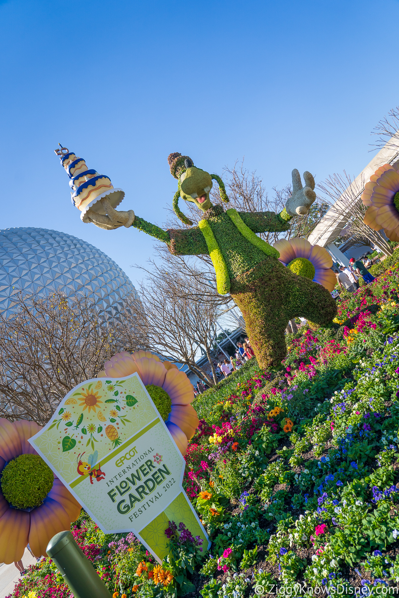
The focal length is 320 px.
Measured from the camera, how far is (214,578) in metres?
2.93

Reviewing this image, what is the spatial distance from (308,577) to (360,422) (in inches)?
61.1

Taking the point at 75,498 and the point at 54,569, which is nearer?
the point at 75,498

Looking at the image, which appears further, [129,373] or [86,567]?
[129,373]

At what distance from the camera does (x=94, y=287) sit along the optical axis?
22.1 m

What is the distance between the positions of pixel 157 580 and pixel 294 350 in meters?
4.53

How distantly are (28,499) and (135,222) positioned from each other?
3622 millimetres

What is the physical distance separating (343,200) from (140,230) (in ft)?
34.1

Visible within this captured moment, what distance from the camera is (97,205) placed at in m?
4.41

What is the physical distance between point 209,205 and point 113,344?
747 centimetres

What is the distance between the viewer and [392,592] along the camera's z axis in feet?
6.15

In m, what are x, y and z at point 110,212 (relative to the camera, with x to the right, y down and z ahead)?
(-1.25, -1.22, 4.48)

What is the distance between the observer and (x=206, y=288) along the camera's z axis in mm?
11984

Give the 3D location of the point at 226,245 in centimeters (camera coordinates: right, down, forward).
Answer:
(42, -82, 488)

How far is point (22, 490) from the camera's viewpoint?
9.73 ft

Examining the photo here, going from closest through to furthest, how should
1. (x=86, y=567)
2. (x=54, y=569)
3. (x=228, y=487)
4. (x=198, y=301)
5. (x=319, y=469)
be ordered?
(x=86, y=567), (x=319, y=469), (x=228, y=487), (x=54, y=569), (x=198, y=301)

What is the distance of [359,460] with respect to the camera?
2.94 meters

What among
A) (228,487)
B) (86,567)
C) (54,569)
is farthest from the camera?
(54,569)

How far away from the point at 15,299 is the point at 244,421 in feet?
45.9

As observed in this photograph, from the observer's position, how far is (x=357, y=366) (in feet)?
14.6

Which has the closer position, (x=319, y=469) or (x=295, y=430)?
(x=319, y=469)

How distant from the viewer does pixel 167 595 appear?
303 centimetres

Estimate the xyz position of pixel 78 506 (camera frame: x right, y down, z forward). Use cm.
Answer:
(-122, 208, 320)
